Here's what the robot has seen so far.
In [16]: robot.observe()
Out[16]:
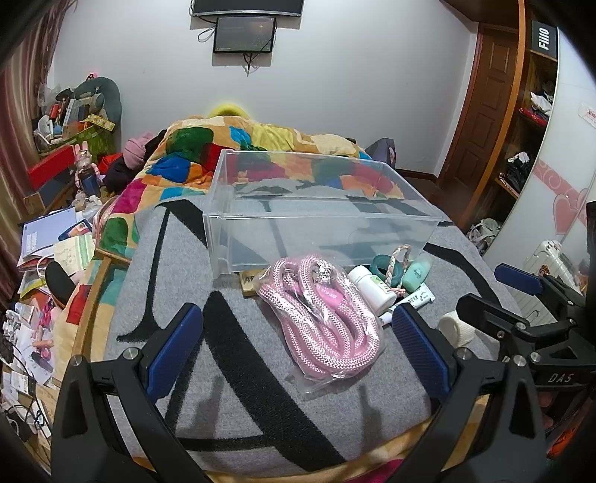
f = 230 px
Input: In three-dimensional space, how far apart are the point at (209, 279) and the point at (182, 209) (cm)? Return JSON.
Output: {"estimate_cm": 14}
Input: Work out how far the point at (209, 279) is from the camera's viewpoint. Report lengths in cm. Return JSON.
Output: {"estimate_cm": 21}
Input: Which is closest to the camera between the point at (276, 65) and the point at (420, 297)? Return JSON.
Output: {"estimate": "point at (420, 297)"}
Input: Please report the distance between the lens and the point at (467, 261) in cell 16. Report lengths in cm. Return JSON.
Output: {"estimate_cm": 29}
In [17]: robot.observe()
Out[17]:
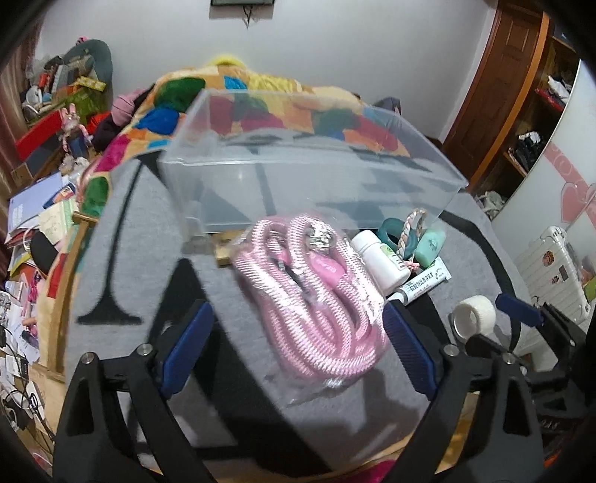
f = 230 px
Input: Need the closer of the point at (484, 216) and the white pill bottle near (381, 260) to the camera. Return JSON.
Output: {"estimate": "white pill bottle near (381, 260)"}
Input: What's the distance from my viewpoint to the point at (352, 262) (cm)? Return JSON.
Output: {"estimate_cm": 16}
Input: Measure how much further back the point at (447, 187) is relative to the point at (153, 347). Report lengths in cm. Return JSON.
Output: {"estimate_cm": 11}
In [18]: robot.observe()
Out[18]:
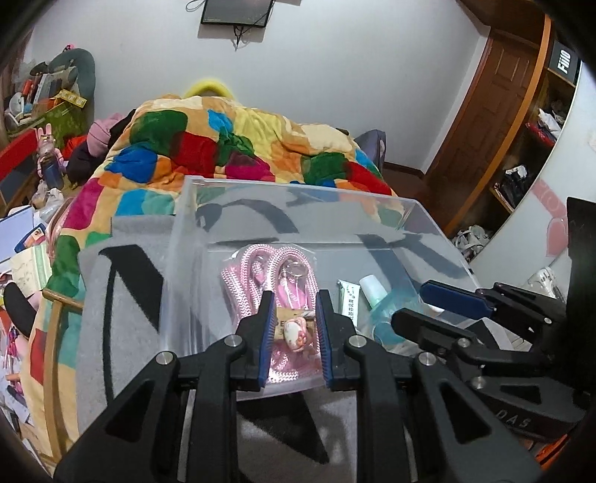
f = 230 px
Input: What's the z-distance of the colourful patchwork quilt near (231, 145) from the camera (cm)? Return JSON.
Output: {"estimate_cm": 62}
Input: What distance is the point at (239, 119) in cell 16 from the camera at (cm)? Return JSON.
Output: {"estimate_cm": 79}
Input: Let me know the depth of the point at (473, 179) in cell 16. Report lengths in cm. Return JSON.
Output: {"estimate_cm": 166}
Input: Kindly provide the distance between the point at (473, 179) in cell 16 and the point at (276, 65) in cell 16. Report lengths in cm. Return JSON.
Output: {"estimate_cm": 200}
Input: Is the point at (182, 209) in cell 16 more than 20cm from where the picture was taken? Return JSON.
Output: {"estimate": true}
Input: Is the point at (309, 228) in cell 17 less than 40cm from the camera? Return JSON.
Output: {"estimate": true}
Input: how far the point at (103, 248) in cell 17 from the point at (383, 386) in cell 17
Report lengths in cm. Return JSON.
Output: {"estimate_cm": 24}
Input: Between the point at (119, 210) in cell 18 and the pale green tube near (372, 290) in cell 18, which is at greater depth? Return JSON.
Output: {"estimate": "point at (119, 210) in cell 18"}
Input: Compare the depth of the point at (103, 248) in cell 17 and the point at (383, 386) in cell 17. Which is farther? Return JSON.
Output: {"estimate": "point at (103, 248) in cell 17"}
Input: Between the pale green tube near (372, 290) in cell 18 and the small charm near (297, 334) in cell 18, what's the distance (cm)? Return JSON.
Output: {"estimate_cm": 11}
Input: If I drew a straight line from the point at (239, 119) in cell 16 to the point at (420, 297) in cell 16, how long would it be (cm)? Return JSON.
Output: {"estimate_cm": 87}
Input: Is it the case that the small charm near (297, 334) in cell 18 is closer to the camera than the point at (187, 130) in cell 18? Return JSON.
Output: {"estimate": true}
